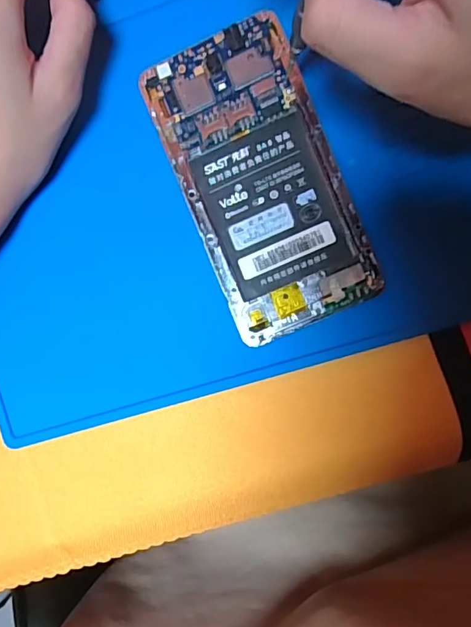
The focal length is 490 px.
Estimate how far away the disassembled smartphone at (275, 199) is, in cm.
23.1
